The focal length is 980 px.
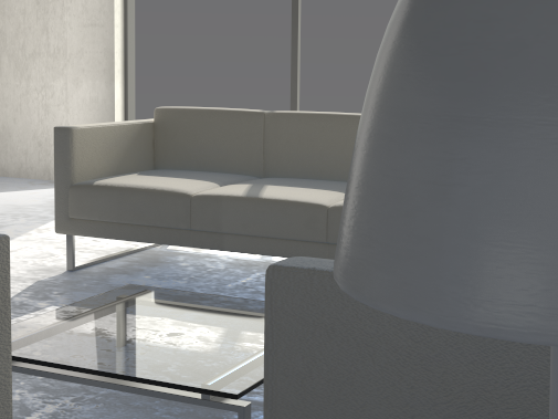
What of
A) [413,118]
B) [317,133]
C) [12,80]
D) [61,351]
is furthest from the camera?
[12,80]

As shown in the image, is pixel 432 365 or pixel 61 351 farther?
pixel 61 351

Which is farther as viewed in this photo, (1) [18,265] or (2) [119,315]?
(1) [18,265]

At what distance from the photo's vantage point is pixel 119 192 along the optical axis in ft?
12.7

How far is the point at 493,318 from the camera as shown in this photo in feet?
1.83

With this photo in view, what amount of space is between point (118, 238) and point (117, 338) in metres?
1.54

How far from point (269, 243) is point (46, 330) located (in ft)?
4.17

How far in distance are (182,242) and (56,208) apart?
61 centimetres

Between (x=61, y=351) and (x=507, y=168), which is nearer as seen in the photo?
(x=507, y=168)

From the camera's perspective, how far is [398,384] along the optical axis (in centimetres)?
128

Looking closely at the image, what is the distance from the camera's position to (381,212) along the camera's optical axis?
0.62 m

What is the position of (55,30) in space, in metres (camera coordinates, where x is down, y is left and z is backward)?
(-1.25, 1.56, -6.87)

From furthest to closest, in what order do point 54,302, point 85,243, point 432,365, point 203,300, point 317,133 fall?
point 85,243, point 317,133, point 54,302, point 203,300, point 432,365

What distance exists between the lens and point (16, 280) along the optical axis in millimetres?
3896

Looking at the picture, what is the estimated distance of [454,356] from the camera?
1.24 metres

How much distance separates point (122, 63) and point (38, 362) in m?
4.74

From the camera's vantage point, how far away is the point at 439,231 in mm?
578

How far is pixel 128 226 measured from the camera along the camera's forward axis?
3.90 m

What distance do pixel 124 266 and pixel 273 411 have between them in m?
2.86

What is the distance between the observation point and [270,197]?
3615 mm

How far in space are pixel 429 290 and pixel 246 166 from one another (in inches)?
147

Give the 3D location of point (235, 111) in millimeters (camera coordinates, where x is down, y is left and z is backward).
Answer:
(-433, 189, -4302)

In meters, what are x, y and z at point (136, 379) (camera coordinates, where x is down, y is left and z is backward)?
(0.36, 0.30, -2.13)
